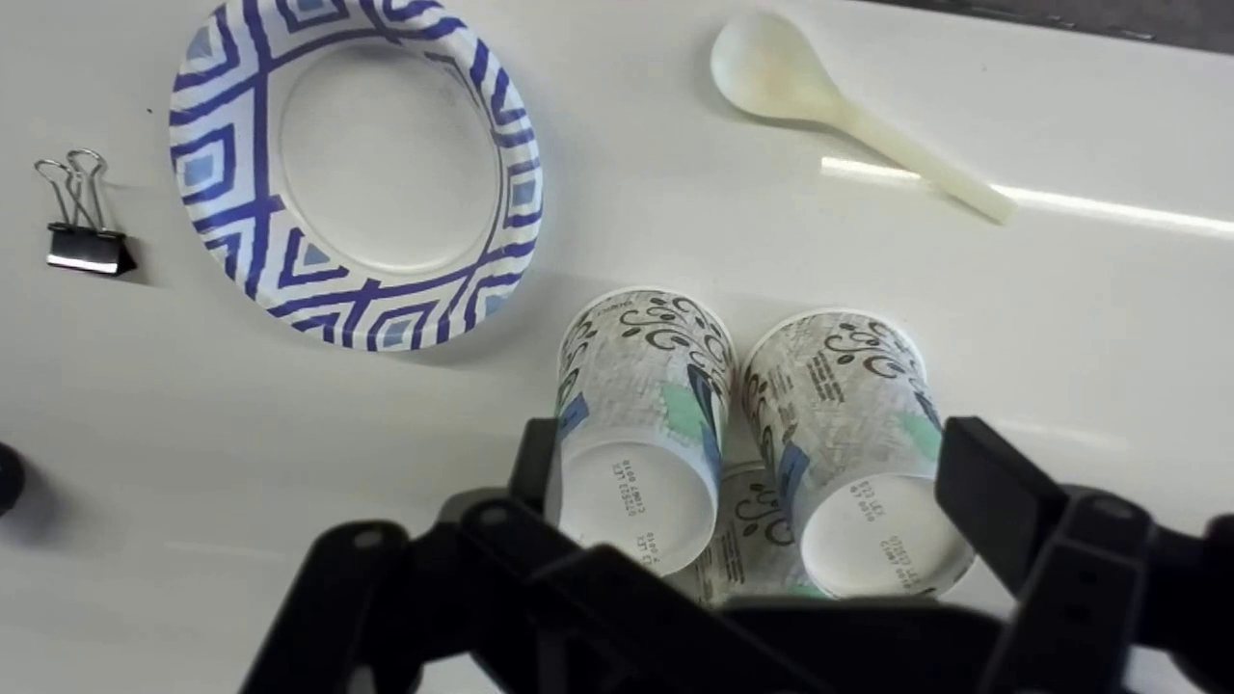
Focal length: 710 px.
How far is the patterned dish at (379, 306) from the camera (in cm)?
29.1
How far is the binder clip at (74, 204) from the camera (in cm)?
31.5
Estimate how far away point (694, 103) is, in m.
0.290
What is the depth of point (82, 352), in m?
0.369
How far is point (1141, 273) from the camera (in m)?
0.303
